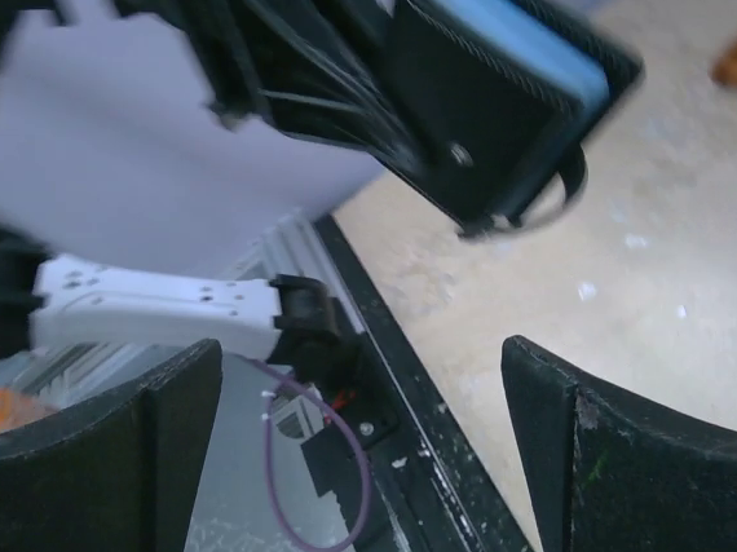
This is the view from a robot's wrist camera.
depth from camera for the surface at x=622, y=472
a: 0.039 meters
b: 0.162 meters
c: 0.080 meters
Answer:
c: 0.080 meters
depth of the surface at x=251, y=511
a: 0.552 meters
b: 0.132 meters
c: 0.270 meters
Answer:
a: 0.552 meters
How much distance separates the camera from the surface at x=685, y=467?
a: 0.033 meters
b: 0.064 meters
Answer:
b: 0.064 meters
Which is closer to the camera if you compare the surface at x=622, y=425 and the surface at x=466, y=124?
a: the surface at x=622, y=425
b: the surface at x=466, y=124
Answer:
a: the surface at x=622, y=425
